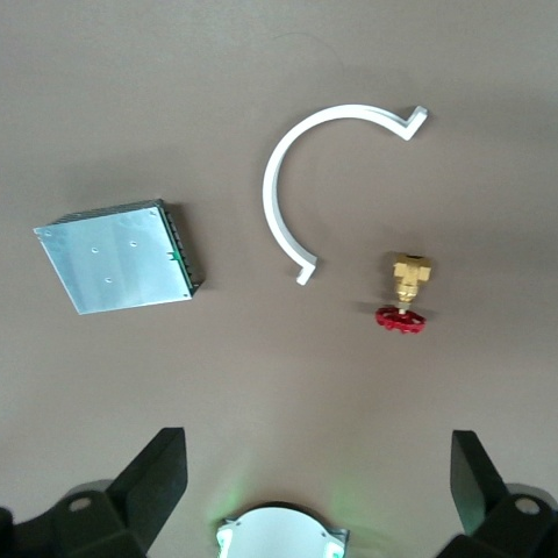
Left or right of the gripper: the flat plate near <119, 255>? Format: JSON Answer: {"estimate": "left"}
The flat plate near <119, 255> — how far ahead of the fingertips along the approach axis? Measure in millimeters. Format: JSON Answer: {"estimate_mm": 276}
